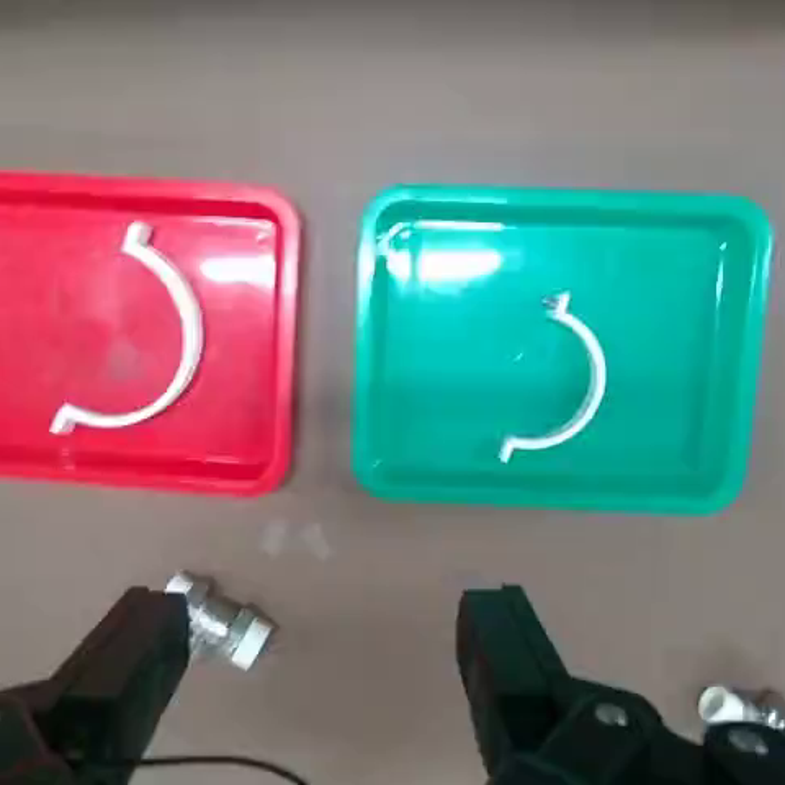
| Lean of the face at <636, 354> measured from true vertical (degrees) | 90 degrees |
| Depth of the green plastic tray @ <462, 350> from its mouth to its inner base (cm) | 2.2 centimeters |
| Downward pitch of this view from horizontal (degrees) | 83 degrees |
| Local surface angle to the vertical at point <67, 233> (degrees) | 90 degrees |
